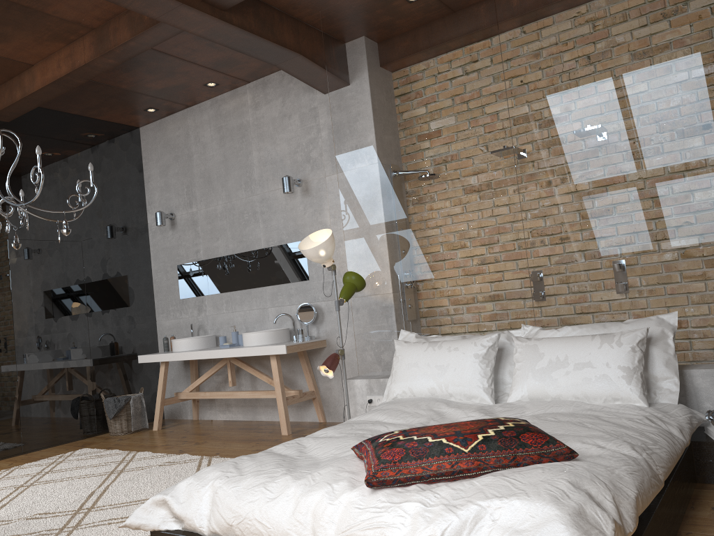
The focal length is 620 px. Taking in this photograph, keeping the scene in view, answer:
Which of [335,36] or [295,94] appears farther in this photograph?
[295,94]

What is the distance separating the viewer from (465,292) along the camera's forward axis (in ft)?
13.8

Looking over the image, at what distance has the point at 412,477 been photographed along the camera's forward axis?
2.06 m

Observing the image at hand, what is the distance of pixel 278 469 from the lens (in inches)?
96.8

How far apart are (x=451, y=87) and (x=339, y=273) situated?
2.02 meters

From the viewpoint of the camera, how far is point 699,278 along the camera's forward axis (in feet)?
11.2

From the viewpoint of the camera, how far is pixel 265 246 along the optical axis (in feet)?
20.0

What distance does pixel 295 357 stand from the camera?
19.3 feet

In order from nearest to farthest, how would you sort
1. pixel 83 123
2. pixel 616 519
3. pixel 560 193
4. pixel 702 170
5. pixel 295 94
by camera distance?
pixel 616 519 < pixel 702 170 < pixel 560 193 < pixel 295 94 < pixel 83 123

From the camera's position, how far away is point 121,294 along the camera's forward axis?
673cm

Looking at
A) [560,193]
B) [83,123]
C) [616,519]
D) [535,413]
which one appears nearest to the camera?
[616,519]

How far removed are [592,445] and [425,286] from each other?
216cm

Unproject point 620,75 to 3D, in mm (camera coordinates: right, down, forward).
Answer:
(1547, -1129, 3635)

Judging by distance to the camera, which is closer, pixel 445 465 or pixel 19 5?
pixel 445 465

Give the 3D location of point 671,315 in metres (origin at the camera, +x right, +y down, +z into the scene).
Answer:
(1.68, 0.25, 3.30)

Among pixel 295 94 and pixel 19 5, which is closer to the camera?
pixel 19 5

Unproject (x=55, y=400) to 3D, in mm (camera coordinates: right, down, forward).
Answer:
(-2920, 1286, 5988)

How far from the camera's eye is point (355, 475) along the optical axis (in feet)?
7.33

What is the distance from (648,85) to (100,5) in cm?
373

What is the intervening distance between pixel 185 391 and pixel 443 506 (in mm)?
4960

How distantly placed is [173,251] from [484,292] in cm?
400

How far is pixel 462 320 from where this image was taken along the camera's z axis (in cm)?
422

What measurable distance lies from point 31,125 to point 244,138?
2.10 meters
